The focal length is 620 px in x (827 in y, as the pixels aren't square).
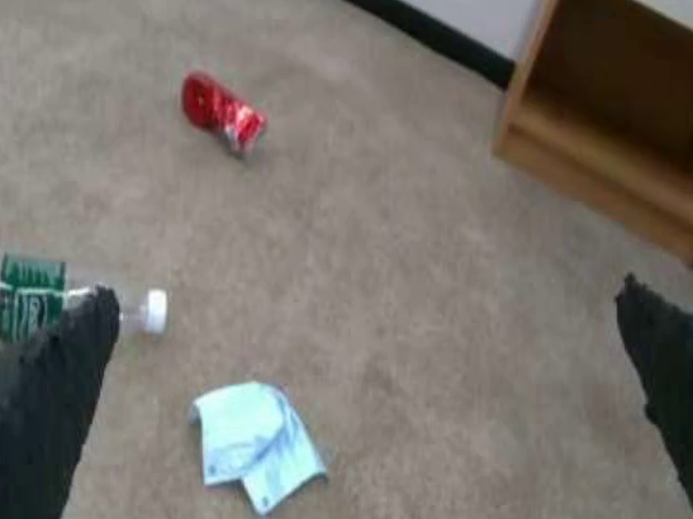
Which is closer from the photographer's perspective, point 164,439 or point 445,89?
point 164,439

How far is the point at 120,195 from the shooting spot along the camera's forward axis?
0.744 metres

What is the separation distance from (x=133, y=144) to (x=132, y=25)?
300 mm

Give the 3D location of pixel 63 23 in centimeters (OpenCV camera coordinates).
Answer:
(-44.8, -28.0, 97.4)

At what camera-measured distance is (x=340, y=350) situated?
0.695 meters

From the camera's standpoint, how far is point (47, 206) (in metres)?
0.688

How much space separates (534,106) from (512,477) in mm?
693

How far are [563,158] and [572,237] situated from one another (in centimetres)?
14.7

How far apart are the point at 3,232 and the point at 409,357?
18.15 inches

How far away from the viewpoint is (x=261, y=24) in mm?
1219

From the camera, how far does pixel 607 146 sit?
118.5cm

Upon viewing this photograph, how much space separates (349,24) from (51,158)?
0.786 m

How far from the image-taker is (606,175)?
113.5 cm

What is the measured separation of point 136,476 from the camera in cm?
50.8

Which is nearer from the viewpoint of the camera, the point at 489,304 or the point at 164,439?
the point at 164,439

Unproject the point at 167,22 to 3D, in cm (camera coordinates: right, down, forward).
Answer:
(-31.6, -31.4, 109.5)

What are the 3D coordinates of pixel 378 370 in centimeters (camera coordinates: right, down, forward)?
(3.6, 9.4, 69.4)

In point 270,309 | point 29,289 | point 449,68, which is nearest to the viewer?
point 29,289

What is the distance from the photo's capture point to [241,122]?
0.849 m

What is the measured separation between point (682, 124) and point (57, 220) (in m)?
1.155

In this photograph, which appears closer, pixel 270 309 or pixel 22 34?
pixel 270 309

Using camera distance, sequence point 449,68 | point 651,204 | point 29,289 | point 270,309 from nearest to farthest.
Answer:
point 29,289, point 270,309, point 651,204, point 449,68

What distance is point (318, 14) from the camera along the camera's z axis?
53.15 inches
